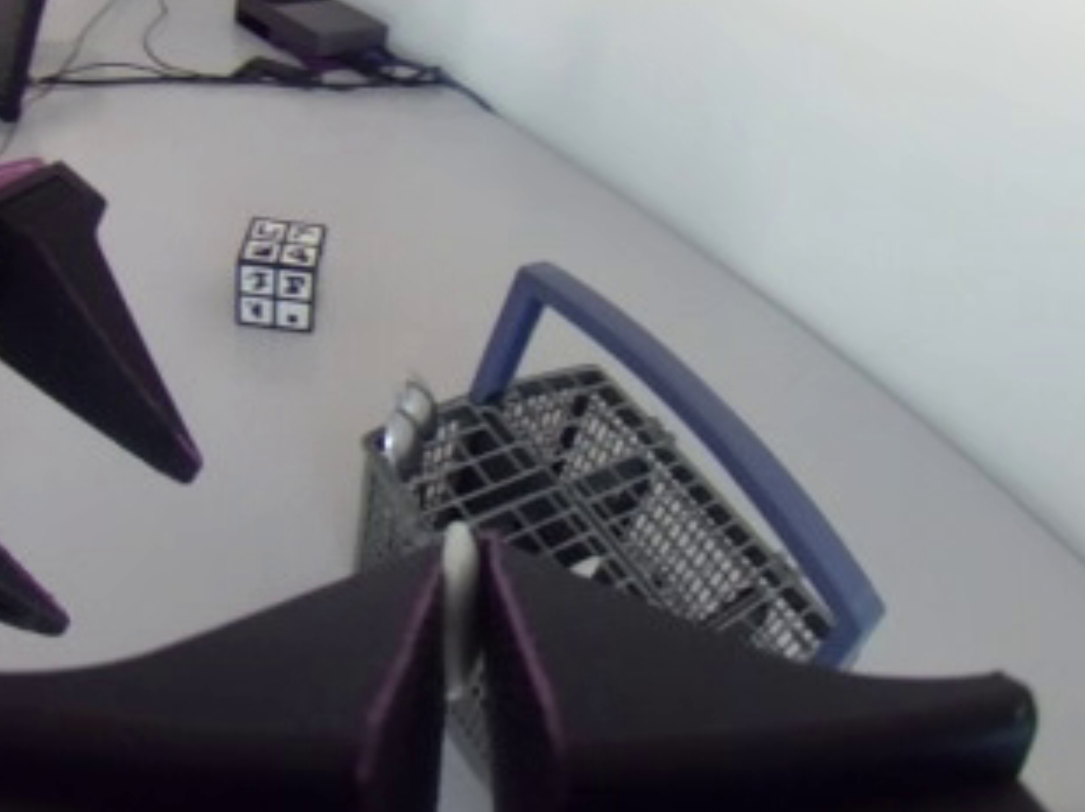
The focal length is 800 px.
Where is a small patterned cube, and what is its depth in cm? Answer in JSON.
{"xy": [278, 267], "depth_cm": 56.3}
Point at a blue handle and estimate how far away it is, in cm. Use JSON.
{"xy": [544, 288], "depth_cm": 33.8}
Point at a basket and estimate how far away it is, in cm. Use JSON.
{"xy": [551, 463], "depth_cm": 37.9}
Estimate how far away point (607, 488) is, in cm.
37.9
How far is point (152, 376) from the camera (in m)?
0.19
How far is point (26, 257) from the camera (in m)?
0.18
